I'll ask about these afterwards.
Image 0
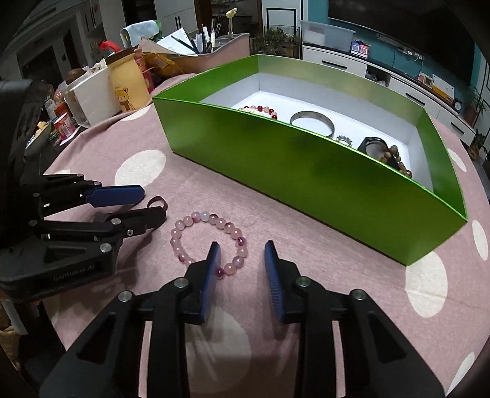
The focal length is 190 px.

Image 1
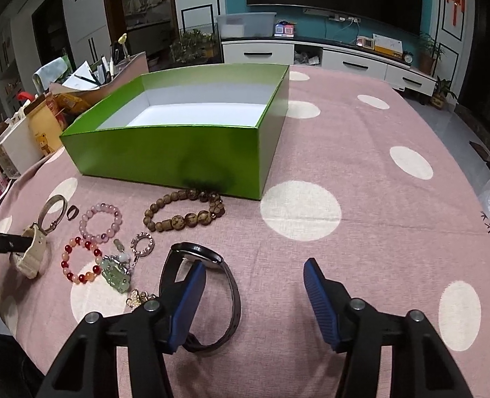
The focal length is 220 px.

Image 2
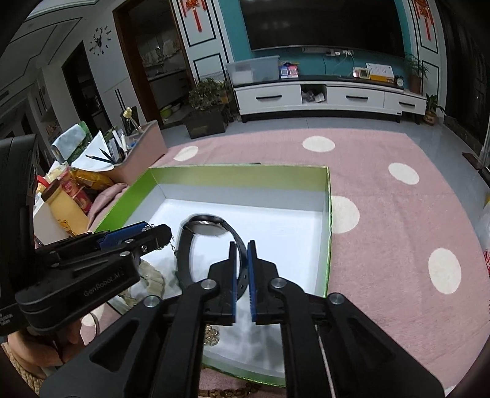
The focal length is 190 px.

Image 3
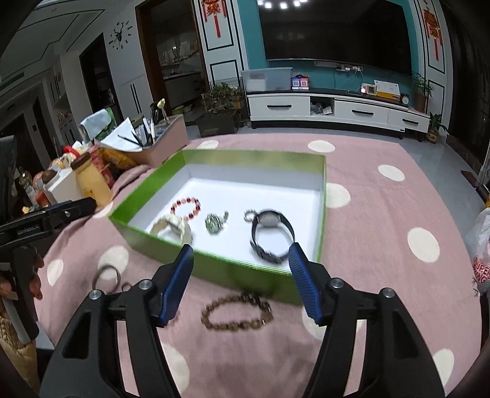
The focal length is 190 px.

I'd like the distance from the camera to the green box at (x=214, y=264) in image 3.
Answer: 16.3 centimeters
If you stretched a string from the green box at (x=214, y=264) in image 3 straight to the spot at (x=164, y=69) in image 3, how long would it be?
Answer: 412.1 centimeters
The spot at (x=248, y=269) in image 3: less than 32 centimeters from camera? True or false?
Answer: true
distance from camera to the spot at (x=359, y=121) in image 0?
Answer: 22.9 centimeters
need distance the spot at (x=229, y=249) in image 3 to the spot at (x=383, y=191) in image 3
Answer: 29.9 centimeters
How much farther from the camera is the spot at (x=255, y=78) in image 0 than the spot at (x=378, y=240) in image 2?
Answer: 8.6 centimeters
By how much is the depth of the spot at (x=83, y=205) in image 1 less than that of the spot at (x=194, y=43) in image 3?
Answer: 260.3 centimeters
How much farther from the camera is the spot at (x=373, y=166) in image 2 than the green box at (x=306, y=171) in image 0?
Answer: 17.3 centimeters
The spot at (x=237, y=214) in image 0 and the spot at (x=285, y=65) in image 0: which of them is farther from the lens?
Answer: the spot at (x=285, y=65) in image 0
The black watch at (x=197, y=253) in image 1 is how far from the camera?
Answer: 13.2 centimeters
